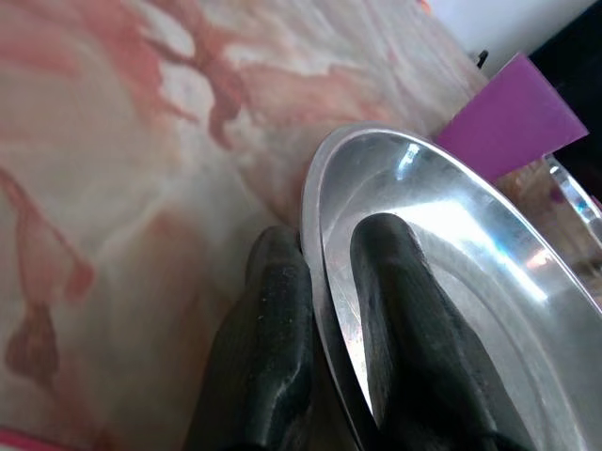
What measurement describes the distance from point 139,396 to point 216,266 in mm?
41

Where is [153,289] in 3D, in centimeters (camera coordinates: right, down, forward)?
(-4.0, 1.6, 9.9)

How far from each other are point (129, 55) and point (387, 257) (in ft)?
0.40

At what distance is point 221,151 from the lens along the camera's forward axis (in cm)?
14.2

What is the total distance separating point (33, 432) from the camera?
0.07 metres

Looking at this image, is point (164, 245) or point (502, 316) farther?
point (502, 316)

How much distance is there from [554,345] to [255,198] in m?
0.17

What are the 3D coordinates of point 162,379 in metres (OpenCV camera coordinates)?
(-0.034, 0.036, 0.089)

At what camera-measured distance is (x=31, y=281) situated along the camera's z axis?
0.273 feet

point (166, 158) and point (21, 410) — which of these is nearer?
point (21, 410)

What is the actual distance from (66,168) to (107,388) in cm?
5.8

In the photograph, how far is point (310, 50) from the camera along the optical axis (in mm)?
251

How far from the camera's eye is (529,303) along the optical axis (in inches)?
8.08

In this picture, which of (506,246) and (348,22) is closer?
(506,246)

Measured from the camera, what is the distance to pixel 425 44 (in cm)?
54.3

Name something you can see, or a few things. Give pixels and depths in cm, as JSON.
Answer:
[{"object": "plate", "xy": [451, 282], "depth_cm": 19.9}]

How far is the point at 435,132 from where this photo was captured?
33.4 cm

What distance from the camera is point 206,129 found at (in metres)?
0.14
